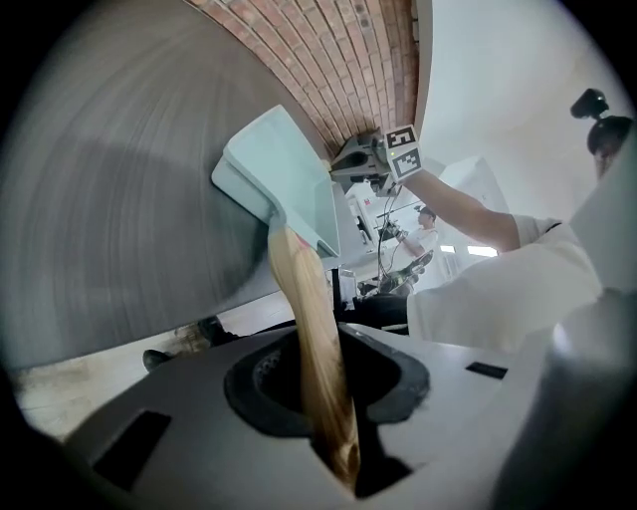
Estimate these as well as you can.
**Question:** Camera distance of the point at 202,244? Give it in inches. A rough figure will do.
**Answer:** 3

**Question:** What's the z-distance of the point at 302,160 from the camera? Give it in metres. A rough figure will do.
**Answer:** 0.24

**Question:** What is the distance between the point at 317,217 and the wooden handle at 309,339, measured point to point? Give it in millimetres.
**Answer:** 187

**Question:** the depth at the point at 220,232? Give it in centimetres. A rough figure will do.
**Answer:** 9

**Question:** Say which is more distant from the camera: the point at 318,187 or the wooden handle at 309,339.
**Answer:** point at 318,187

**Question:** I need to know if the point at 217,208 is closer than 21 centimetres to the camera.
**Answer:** yes

